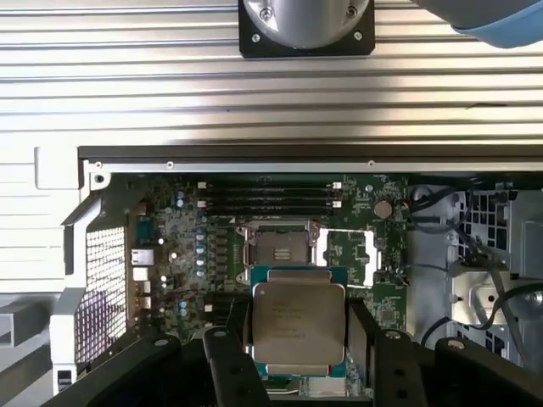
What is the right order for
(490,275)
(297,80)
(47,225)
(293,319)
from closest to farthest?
(293,319) < (297,80) < (490,275) < (47,225)

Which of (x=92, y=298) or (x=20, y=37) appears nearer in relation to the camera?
(x=20, y=37)

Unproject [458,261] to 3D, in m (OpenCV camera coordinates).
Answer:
(0.186, 0.054, 0.333)

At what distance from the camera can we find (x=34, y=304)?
1.300 feet

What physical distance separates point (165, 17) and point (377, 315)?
1.172ft

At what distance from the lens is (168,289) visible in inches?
14.96

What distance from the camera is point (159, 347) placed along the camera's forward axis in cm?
10.0

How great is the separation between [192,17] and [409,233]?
1.049 ft

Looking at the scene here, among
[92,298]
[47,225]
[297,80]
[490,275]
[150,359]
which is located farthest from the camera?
[47,225]

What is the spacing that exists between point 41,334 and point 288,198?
0.345 meters

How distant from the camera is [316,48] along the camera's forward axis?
0.223 metres

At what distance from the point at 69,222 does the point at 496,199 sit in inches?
14.77

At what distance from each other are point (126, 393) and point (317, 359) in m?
0.094

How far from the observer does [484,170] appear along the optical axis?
9.10 inches

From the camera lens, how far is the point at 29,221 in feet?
1.335

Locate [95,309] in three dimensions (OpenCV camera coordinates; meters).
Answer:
(-0.145, 0.084, 0.273)

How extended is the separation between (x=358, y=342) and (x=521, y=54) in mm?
225

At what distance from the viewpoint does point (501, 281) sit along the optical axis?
29.0 cm

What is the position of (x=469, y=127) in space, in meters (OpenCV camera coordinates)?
(0.134, -0.055, 0.226)

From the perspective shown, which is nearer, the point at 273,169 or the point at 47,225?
the point at 273,169

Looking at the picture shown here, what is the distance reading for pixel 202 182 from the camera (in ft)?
1.194

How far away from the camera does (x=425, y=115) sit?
0.226 metres

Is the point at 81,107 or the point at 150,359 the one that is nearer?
the point at 150,359
